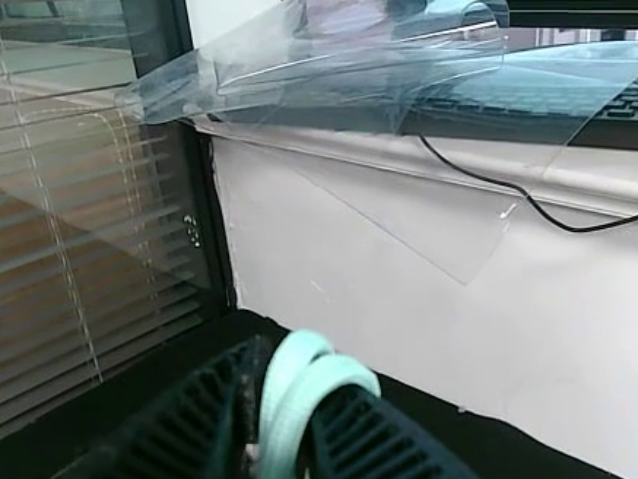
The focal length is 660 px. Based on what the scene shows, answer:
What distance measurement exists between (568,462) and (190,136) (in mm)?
507

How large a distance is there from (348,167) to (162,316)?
32.6 cm

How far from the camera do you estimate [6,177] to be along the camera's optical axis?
635 millimetres

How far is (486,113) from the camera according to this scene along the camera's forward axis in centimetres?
52.3

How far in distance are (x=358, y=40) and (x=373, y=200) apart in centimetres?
16.8

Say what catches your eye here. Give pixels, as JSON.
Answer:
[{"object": "clear plastic sheet", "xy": [342, 38]}]

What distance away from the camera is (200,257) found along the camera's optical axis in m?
0.81

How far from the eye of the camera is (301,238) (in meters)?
0.69

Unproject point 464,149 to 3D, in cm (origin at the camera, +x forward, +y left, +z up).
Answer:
(53.1, -11.6, 7.2)

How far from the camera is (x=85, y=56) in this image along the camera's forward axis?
2.140ft

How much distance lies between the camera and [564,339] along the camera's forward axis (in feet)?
1.78

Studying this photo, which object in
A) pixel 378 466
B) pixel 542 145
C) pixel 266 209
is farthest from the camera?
pixel 266 209

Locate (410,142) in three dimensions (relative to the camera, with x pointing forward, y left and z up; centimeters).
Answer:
(56.3, -7.8, 8.2)

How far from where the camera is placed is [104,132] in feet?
2.26

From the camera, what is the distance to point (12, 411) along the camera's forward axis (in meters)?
0.70

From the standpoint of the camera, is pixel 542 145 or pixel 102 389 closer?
pixel 542 145

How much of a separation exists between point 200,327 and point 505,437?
394 mm

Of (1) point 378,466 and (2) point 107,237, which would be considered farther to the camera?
(2) point 107,237
